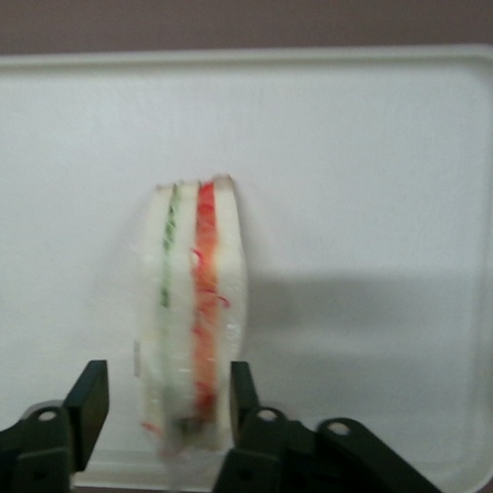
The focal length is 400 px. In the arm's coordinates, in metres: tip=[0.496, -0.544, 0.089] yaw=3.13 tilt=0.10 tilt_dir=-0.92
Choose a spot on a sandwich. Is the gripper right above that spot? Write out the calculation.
Sandwich: at (188, 308)
Going straight down, the gripper lands at: (177, 357)
Gap right in the image ≈ 0.006 m
Gap up in the image ≈ 0.024 m
Image right, in the arm's axes = (cos(yaw), sin(yaw)) = (cos(3.13), sin(3.13)) = (-1.000, 0.012)
Image up, in the arm's axes = (-sin(yaw), cos(yaw)) = (-0.012, -1.000)
Move = gap right · image right + gap up · image up = 0.006 · (-1.000, 0.012) + 0.024 · (-0.012, -1.000) = (-0.006, -0.024) m
Goal = tip + move = (0.496, -0.544) + (-0.006, -0.024) = (0.490, -0.568) m
Distance to move = √((-0.006)² + (-0.024)²) = 0.025 m
Lined up (within 0.02 m)? 0.025 ≥ 0.02, so no
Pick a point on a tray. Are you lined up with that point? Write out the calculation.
Tray: at (382, 153)
Going straight down, the gripper lands at: (177, 357)
Gap right in the image ≈ 0.116 m
Gap up in the image ≈ 0.103 m
Image right, in the arm's axes = (cos(yaw), sin(yaw)) = (cos(3.13), sin(3.13)) = (-1.000, 0.012)
Image up, in the arm's axes = (-sin(yaw), cos(yaw)) = (-0.012, -1.000)
Move = gap right · image right + gap up · image up = 0.116 · (-1.000, 0.012) + 0.103 · (-0.012, -1.000) = (-0.117, -0.102) m
Goal = tip + move = (0.496, -0.544) + (-0.117, -0.102) = (0.379, -0.646) m
Distance to move = √((-0.117)² + (-0.102)²) = 0.155 m
Lined up (within 0.02 m)? 0.155 ≥ 0.02, so no
